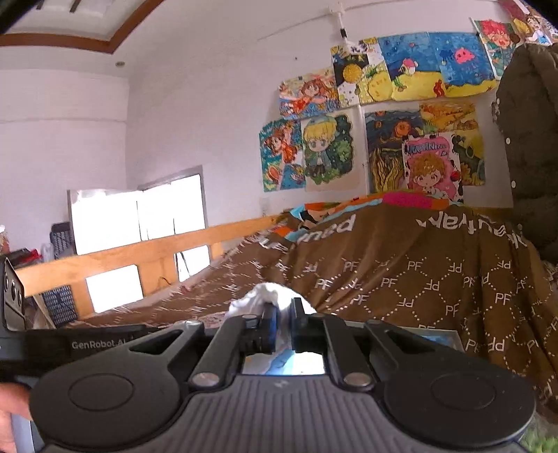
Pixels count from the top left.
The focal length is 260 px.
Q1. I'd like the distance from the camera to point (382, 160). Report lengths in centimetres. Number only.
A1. 101.2

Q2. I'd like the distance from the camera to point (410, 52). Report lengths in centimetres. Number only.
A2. 82.4

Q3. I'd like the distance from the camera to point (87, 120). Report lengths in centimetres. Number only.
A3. 173.0

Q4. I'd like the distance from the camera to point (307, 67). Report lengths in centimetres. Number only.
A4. 109.7

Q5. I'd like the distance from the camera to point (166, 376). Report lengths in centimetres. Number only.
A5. 5.3

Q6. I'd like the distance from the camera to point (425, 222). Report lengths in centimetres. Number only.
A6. 59.0

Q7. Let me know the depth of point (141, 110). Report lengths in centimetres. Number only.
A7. 191.3

